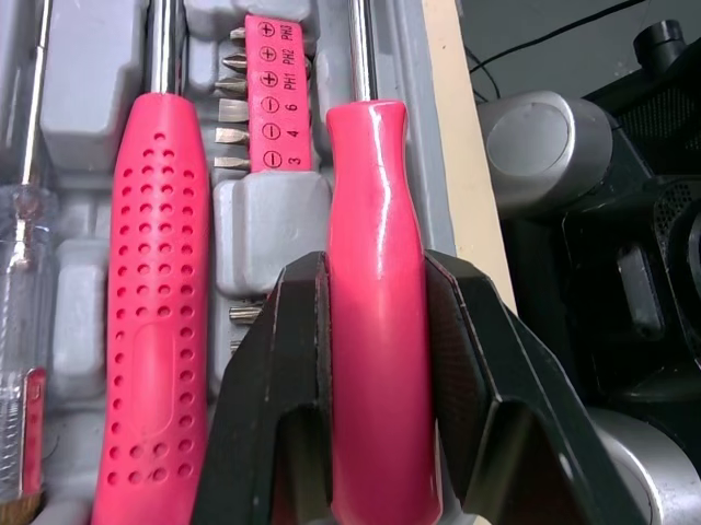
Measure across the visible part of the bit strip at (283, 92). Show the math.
Real size ~ 1.6 cm
Edge pixels: (248, 94), (307, 92)
Size in the image = sqrt((307 - 248)**2 + (94 - 92)**2) = 59 px
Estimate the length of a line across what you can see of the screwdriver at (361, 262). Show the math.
Real size ~ 2.0 cm
Edge pixels: (326, 263), (424, 261)
Size in the image = sqrt((424 - 326)**2 + (263 - 261)**2) = 98 px
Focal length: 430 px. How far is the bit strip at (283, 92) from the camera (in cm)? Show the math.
Distance = focal length * real size / size in the image = 430 * 1.6 / 59 = 11.7 cm
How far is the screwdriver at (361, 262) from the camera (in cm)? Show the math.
Distance = focal length * real size / size in the image = 430 * 2.0 / 98 = 8.8 cm
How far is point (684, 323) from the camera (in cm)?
23.8
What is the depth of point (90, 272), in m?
0.094
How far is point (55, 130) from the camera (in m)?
0.094
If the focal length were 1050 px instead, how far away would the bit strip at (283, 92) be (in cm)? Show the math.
Distance = focal length * real size / size in the image = 1050 * 1.6 / 59 = 28.5 cm
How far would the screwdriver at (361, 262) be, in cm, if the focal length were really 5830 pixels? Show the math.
Distance = focal length * real size / size in the image = 5830 * 2.0 / 98 = 119.0 cm
